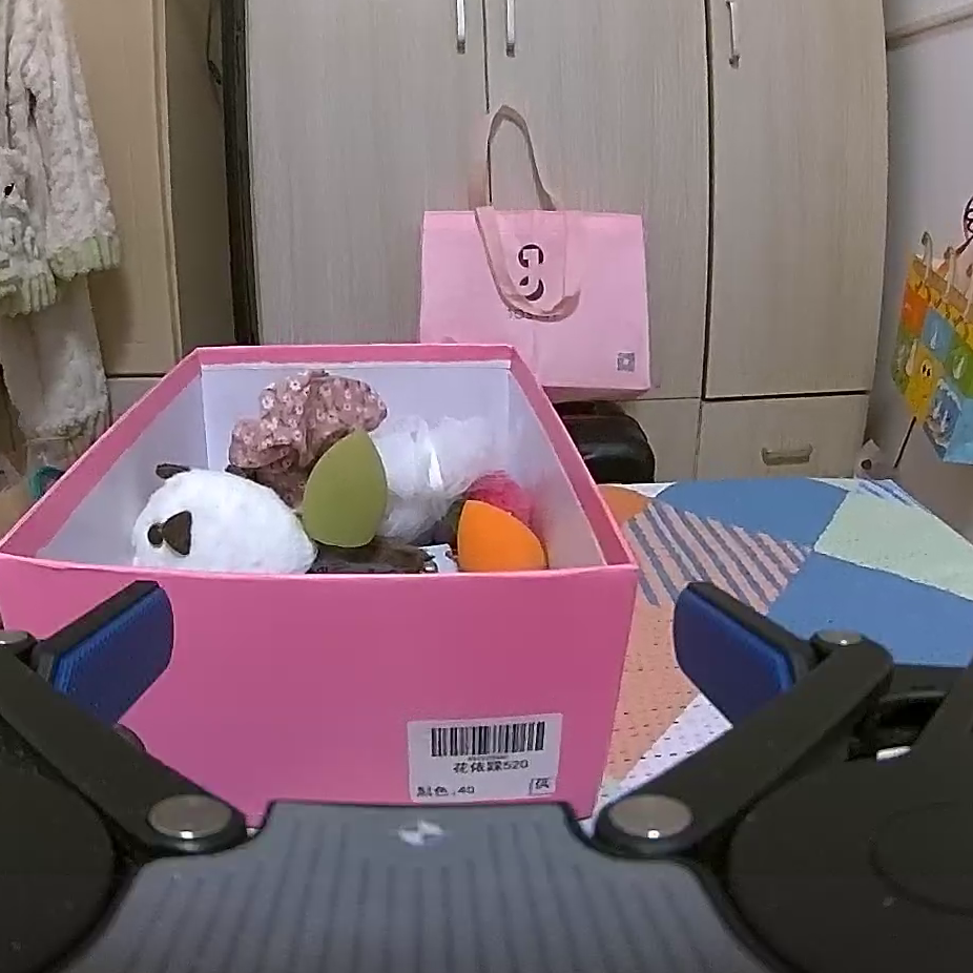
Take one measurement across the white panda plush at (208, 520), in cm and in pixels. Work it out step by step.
Physical size ≈ 7.8 cm
Endpoints: (137, 517), (300, 525)
Size in the image = √((300 − 137)² + (525 − 517)²) = 163 px
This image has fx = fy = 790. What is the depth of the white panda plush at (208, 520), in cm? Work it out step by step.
Distance = focal length × physical size ÷ size in the image = 790 × 7.8 ÷ 163 = 37.8 cm
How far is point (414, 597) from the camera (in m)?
0.22
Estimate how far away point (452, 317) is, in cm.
105.8
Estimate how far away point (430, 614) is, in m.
0.22
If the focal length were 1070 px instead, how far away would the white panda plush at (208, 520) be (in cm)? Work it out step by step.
Distance = focal length × physical size ÷ size in the image = 1070 × 7.8 ÷ 163 = 51.2 cm
